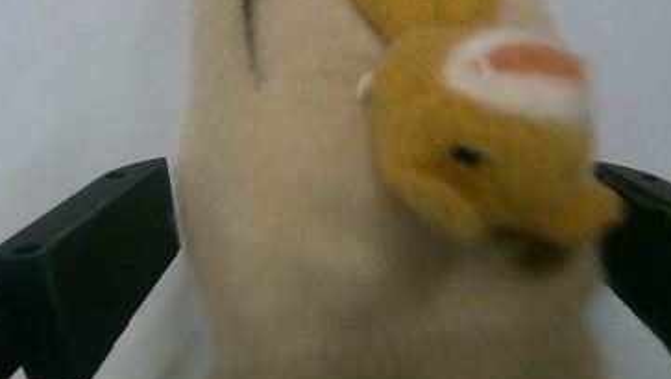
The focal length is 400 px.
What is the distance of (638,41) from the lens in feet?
0.404

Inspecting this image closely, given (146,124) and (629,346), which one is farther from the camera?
(146,124)

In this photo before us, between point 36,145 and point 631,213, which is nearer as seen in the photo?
point 631,213

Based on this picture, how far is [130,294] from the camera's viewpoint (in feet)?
0.235

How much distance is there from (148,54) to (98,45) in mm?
17

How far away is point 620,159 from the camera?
0.380 feet

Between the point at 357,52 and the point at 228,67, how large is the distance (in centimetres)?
3.6

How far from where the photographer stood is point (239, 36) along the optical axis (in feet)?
0.374

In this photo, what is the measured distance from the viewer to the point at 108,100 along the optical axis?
12.6 centimetres

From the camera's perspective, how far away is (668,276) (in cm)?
6.0

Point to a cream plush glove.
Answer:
(328, 267)

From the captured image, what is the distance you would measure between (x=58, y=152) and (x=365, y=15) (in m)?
0.101

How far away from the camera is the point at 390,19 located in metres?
0.113

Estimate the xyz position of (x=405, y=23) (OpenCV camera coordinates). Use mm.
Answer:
(20, -47, 112)

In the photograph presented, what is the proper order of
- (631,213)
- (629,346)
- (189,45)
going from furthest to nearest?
(189,45)
(629,346)
(631,213)

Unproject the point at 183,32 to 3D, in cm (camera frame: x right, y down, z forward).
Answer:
(-4.7, -4.9, 12.6)

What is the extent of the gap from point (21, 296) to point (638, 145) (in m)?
0.150

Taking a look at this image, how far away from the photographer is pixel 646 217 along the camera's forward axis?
0.208 feet
